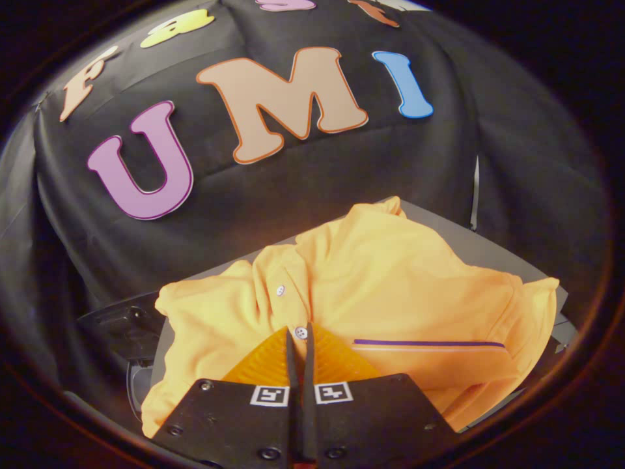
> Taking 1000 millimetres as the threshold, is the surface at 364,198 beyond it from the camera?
nope
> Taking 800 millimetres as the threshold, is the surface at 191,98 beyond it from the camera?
nope
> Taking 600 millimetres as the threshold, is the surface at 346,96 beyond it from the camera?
nope
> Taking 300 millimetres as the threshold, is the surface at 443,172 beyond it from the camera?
yep
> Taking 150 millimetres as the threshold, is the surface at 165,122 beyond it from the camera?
yep
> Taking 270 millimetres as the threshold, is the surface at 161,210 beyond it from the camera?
yep
